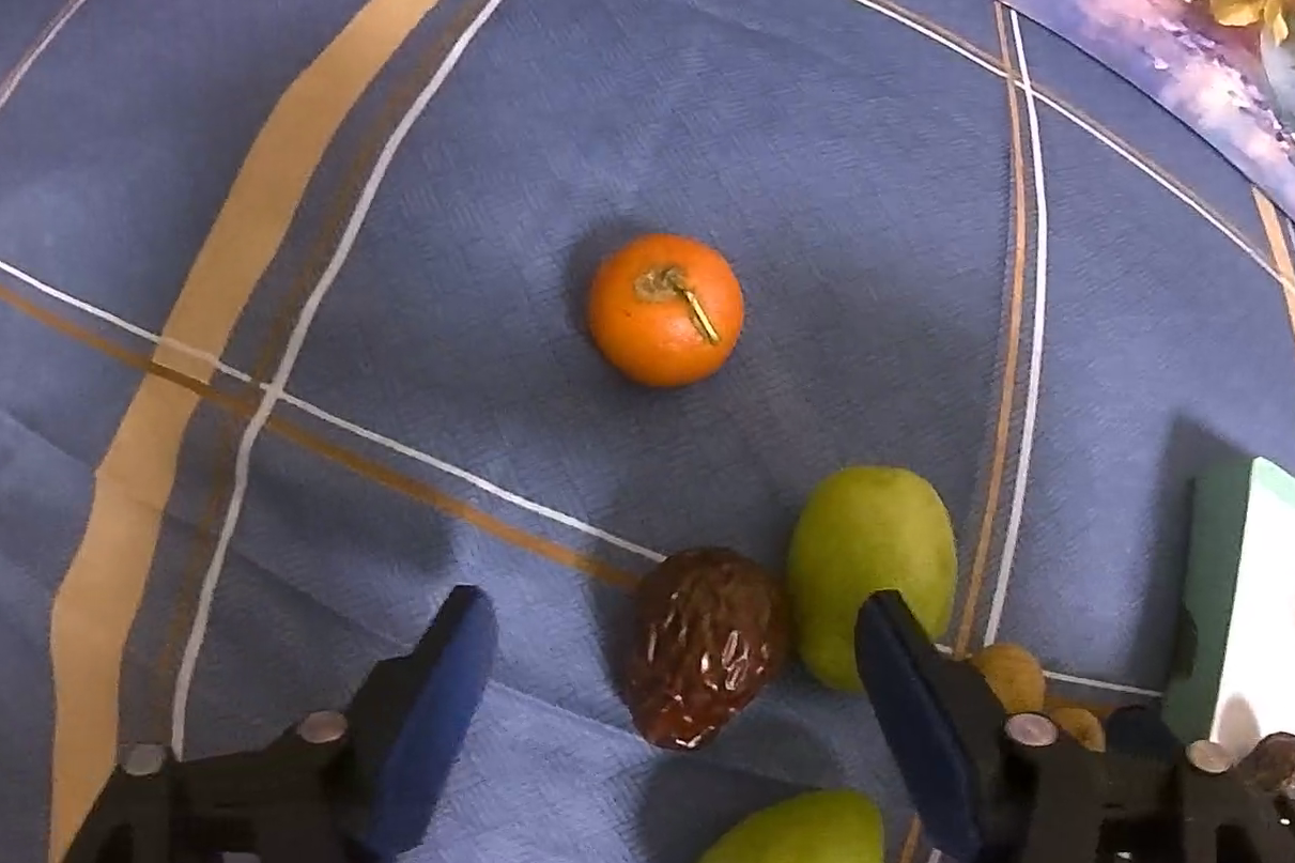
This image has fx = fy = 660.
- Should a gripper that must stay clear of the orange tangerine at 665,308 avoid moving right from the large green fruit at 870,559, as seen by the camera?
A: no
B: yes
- A: no
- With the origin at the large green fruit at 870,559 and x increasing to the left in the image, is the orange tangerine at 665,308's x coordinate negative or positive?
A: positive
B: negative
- A: positive
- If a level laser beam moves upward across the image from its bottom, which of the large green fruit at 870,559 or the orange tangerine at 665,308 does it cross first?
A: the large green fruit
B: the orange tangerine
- A: the large green fruit
